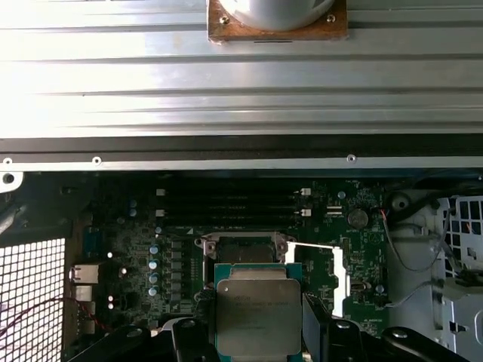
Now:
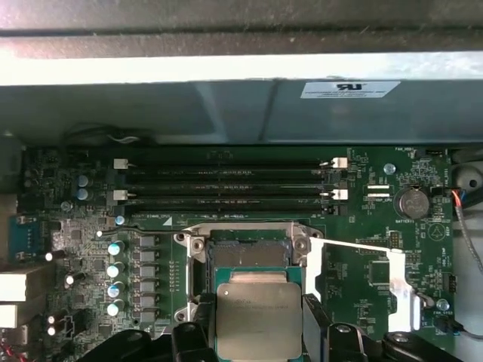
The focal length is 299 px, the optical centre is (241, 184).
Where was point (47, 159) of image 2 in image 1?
[107, 188]
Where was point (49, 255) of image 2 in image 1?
[110, 254]
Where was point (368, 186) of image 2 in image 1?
[327, 207]
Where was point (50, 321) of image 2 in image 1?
[110, 299]
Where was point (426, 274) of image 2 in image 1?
[368, 268]
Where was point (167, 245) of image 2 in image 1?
[189, 247]
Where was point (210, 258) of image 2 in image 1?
[219, 256]
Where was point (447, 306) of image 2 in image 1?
[383, 289]
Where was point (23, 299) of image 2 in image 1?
[96, 282]
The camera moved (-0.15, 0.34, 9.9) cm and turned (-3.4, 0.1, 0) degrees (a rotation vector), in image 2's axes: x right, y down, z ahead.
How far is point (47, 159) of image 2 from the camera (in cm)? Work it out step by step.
Same point in image 1: (107, 188)
Lens distortion: small
Corrected for the turn = (107, 188) rotated by (3.4, -0.1, 0) degrees = (106, 170)
Shift in x = 106 - 47 = 59 px
Pixels from centre = 106 - 241 = -135 px
Depth = (focal length × move right - pixels from centre × move ahead) / shift = (299 × (-0.15) - (-135) × 9.9) / 59 = (-44.85 - (-1336.5)) / 59 = 1291.65 / 59 = 21.9 cm
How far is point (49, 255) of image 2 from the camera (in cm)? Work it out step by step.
Same point in image 1: (110, 254)
Lens distortion: small
Corrected for the turn = (110, 254) rotated by (3.4, -0.1, 0) degrees = (111, 236)
Shift in x = 111 - 49 = 62 px
Pixels from centre = 111 - 241 = -130 px
Depth = (focal length × move right - pixels from centre × move ahead) / shift = (299 × (-0.15) - (-130) × 9.9) / 62 = (-44.85 - (-1287)) / 62 = 1242.15 / 62 = 20.0 cm
